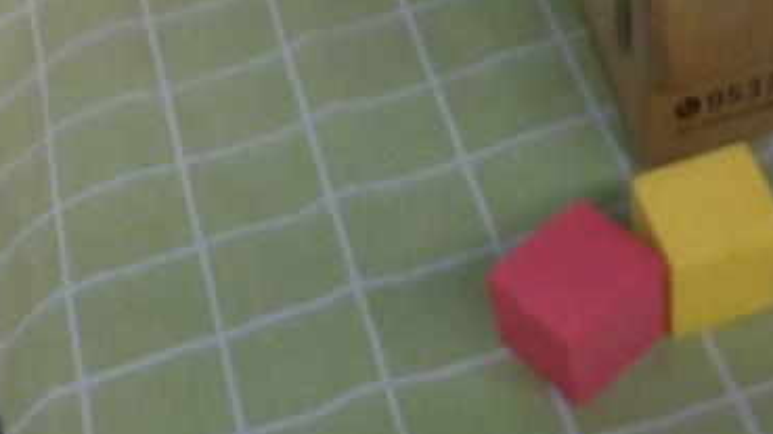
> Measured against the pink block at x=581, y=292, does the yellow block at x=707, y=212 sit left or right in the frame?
right
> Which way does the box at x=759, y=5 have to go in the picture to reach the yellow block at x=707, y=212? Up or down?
down
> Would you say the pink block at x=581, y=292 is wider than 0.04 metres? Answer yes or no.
yes
